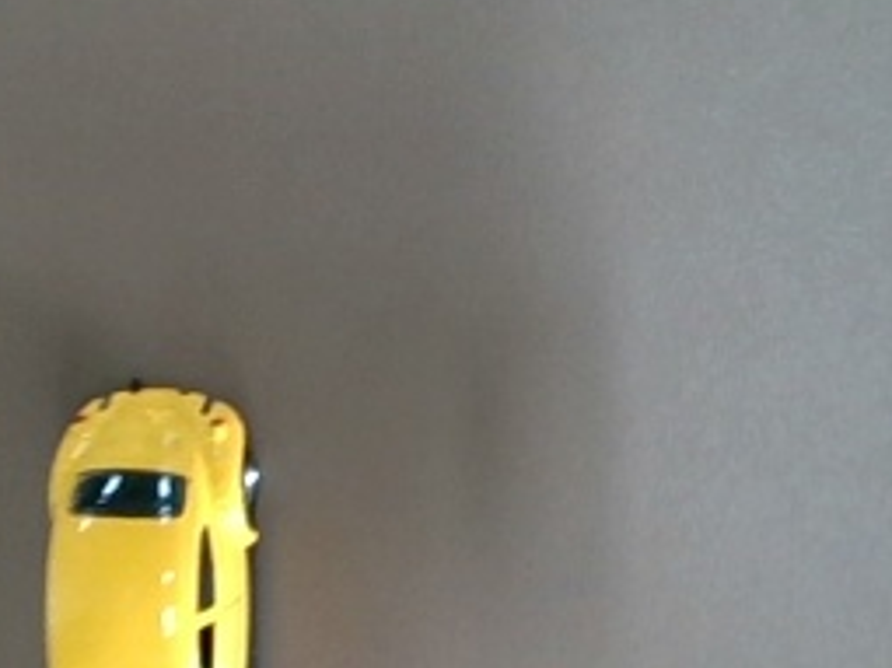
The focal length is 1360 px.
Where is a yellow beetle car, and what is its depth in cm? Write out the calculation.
Pixel: (152, 480)
Edges: (46, 611), (249, 608)
Span in pixels = √((249 - 46)² + (611 - 608)²) = 203 px
True span ≈ 4.6 cm
Depth = focal length · true span / span in pixels = 1360 · 4.6 / 203 = 30.8 cm
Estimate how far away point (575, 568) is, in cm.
31.3
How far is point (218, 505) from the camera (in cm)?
30.2
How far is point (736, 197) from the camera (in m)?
0.298
